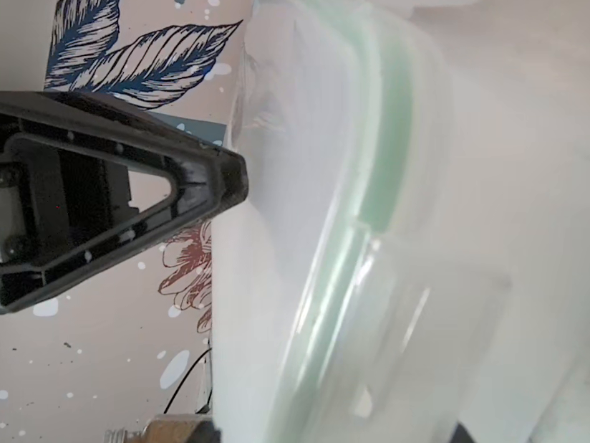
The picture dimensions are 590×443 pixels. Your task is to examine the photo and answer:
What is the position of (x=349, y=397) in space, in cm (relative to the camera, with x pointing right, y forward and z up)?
(1.0, 9.2, -3.0)

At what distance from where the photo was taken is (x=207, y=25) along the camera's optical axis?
2.197 ft

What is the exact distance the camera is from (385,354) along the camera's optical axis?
0.089 metres

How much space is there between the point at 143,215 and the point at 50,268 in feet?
0.106

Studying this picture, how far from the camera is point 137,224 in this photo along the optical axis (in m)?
0.168

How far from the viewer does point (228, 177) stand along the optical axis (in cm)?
16.4

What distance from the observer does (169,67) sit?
0.674 meters

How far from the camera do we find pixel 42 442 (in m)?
0.791

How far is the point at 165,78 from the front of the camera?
26.67 inches

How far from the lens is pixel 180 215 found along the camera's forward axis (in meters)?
0.166

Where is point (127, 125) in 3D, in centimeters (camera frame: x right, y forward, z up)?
(-5.5, 16.1, 3.1)

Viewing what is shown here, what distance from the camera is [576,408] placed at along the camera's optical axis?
121 mm

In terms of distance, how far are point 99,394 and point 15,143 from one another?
2.362 ft

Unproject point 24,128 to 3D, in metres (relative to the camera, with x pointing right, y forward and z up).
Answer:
(-0.083, 0.151, 0.027)
